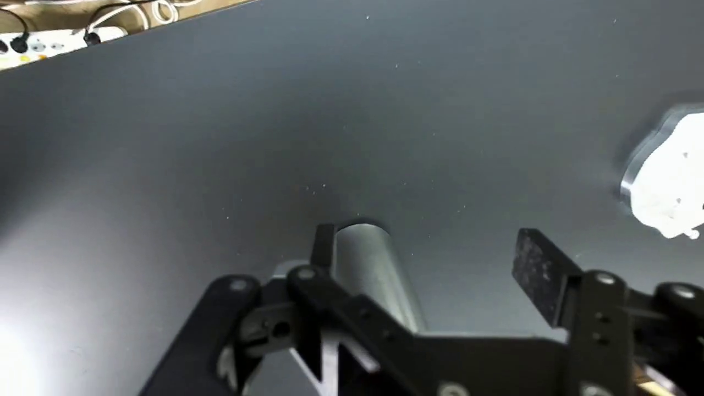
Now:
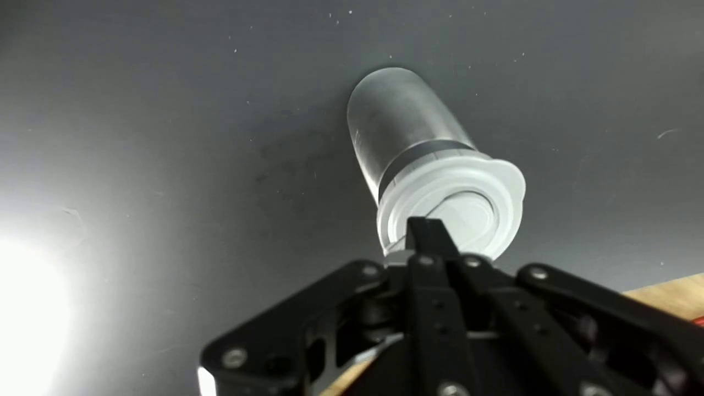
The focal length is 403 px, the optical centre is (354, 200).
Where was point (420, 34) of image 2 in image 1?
[381, 197]
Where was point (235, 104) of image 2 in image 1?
[227, 257]
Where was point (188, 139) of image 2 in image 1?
[184, 286]
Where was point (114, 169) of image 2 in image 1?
[116, 313]
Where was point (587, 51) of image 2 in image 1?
[514, 201]
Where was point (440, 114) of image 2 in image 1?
[399, 300]
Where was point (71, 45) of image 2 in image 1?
[85, 223]
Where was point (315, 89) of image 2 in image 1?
[296, 241]
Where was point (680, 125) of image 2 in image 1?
[592, 246]
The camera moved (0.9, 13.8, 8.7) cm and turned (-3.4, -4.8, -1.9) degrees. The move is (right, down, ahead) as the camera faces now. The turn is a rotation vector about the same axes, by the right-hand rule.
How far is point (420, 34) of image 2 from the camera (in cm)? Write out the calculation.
Same point in image 1: (381, 197)
Lens distortion: small
Without the rotation = (381, 197) rotated by (3.4, 4.8, 1.9) degrees = (416, 174)
Parallax in y = 174 − 34 = 140 px
Pixels from centre = 174 − 200 = -26 px
Depth = (focal length × move down − pixels from centre × move ahead) ÷ parallax = (403 × 13.8 − (-26) × 8.7) ÷ 140 = (5561.4 − (-226.2)) ÷ 140 = 5787.6 ÷ 140 = 41.3 cm
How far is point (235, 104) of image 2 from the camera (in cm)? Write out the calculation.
Same point in image 1: (227, 257)
Lens distortion: small
Without the rotation = (227, 257) rotated by (3.4, 4.8, 1.9) degrees = (263, 228)
Parallax in y = 228 − 104 = 124 px
Pixels from centre = 228 − 200 = 28 px
Depth = (focal length × move down − pixels from centre × move ahead) ÷ parallax = (403 × 13.8 − 28 × 8.7) ÷ 124 = (5561.4 − 243.6) ÷ 124 = 5317.8 ÷ 124 = 42.9 cm
